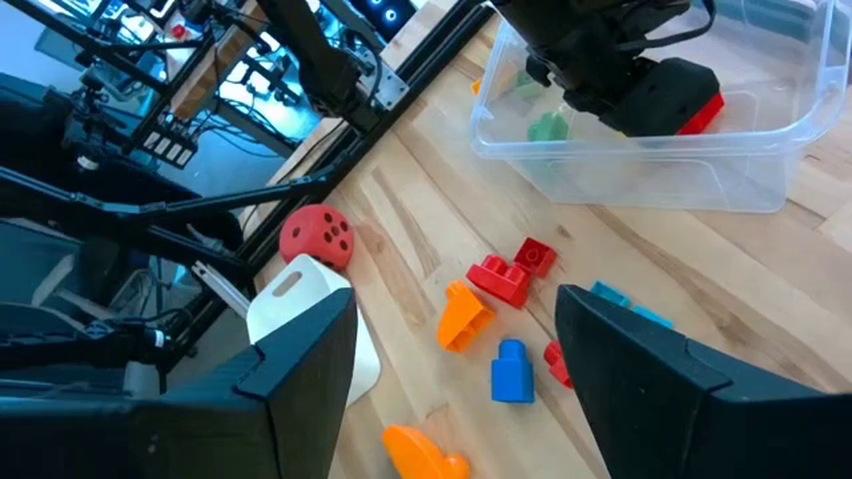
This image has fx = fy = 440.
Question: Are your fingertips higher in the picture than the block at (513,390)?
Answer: yes

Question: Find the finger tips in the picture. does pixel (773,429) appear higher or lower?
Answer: lower

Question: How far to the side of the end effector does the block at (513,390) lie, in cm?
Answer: right by 7.3

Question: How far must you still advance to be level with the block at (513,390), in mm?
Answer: 234

